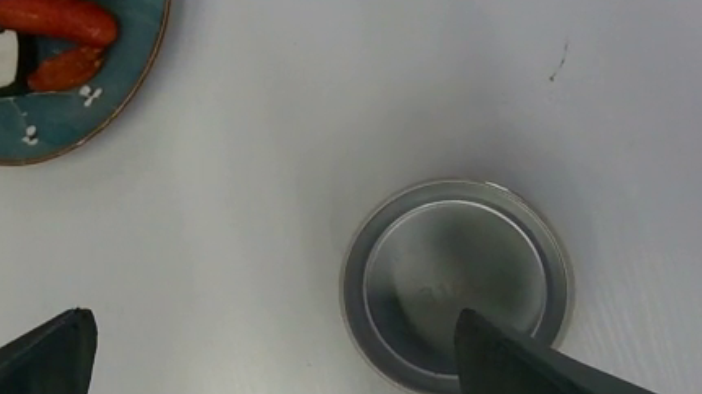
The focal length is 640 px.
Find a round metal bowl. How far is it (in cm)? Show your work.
Location: (456, 245)
Edge pixels: (353, 334), (550, 229)
Apparent size = √((550 − 353)² + (334 − 229)²) = 223 px
True size ≈ 12.2 cm
Depth = focal length × true size / apparent size = 640 × 12.2 / 223 = 35.0 cm
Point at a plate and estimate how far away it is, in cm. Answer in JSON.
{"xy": [25, 129], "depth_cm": 42.9}
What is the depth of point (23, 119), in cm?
43.4
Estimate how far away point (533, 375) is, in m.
0.105
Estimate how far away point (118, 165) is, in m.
0.428
